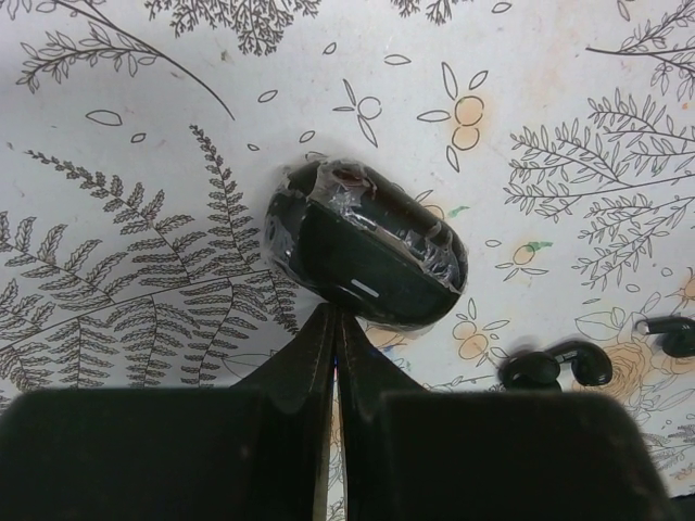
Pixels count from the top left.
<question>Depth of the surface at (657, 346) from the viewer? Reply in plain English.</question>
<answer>Its depth is about 19.2 centimetres.</answer>
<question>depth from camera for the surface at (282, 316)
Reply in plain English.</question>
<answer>I'd estimate 14.9 centimetres.</answer>
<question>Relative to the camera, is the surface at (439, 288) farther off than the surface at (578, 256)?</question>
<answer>no</answer>
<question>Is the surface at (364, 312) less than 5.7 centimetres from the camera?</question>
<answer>no</answer>
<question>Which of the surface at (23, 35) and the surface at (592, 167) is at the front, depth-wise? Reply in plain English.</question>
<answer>The nearer one is the surface at (23, 35).</answer>
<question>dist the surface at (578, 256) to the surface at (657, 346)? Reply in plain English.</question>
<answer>It comes to 7.4 centimetres.</answer>
